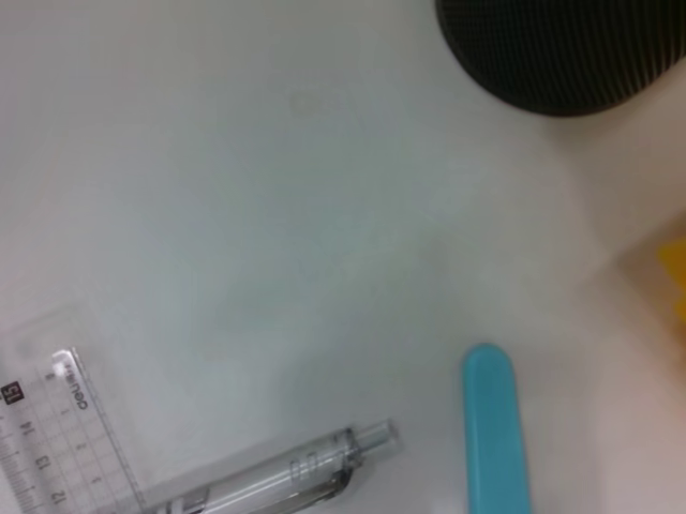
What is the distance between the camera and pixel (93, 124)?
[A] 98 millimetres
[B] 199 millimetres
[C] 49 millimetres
[B]

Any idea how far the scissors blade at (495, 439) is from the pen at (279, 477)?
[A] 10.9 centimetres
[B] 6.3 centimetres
[B]

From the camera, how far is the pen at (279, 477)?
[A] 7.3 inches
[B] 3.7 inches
[A]

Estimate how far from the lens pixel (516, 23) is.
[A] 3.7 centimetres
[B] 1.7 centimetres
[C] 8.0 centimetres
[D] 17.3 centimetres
[D]

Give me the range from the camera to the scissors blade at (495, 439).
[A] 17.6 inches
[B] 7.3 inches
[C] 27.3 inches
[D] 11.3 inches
[B]

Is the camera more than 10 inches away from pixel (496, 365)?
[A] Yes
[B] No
[B]

